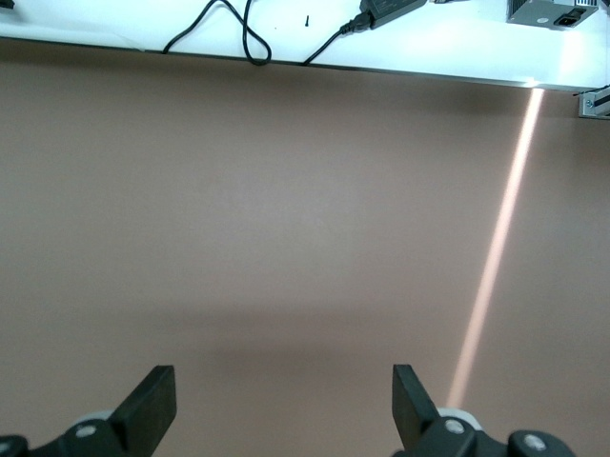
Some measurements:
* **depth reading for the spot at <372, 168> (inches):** 23.0
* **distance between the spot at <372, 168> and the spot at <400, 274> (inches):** 6.8
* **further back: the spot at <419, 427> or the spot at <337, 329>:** spot at <337, 329>
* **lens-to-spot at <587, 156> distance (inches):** 24.2
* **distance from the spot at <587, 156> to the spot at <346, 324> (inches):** 19.4
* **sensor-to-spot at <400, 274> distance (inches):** 22.9
